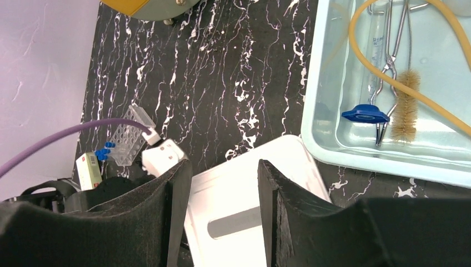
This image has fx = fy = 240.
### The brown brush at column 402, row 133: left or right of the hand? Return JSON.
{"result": "right"}

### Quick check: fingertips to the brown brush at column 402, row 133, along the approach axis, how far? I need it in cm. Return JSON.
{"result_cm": 11.8}

